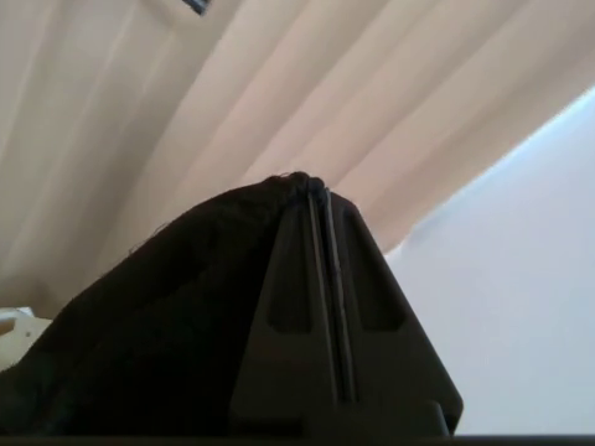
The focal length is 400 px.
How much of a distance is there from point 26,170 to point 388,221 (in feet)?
2.82

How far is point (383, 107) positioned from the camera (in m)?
0.79

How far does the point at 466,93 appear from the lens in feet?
2.52

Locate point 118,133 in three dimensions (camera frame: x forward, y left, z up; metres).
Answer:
(0.843, 0.379, 0.191)

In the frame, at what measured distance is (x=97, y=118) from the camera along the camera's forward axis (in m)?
0.80

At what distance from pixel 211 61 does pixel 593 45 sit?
0.66 meters

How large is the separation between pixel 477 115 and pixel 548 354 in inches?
17.85

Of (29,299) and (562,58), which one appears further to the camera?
(29,299)

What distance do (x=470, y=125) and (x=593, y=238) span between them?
301mm

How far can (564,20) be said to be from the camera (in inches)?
26.34

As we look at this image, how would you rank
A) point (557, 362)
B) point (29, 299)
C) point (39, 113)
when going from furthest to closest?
point (29, 299) → point (39, 113) → point (557, 362)

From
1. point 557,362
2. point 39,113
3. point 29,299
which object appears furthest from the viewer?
point 29,299

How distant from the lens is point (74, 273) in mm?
1138

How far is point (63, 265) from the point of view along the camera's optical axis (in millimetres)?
1136

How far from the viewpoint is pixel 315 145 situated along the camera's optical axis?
0.85 meters

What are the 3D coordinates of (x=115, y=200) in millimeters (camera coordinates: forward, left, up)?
(946, 431, 54)

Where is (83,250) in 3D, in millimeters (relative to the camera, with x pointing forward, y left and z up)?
(1077, 580, -76)

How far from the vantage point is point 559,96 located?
2.461ft

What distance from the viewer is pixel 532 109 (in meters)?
0.78

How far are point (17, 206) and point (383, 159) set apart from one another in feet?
2.90

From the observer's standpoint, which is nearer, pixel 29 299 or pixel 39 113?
pixel 39 113

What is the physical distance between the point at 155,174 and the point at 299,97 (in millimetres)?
364
